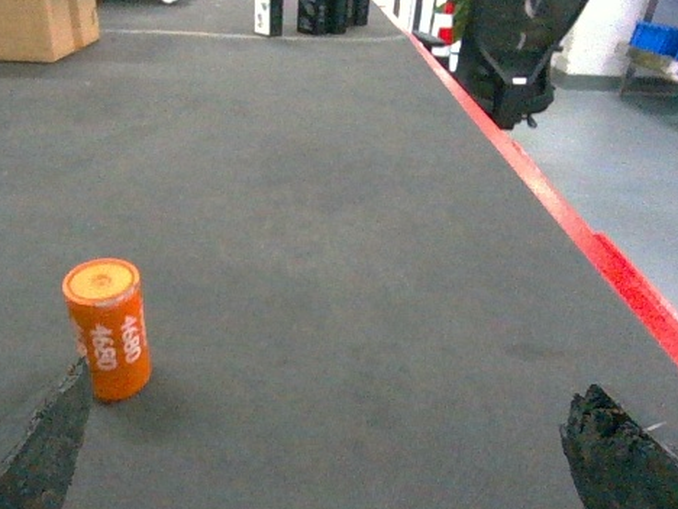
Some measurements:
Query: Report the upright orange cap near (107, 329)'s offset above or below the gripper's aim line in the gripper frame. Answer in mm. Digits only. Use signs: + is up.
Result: -141
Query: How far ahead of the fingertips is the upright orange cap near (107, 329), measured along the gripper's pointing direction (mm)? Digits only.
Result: 197
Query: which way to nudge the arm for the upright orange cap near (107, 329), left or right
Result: left
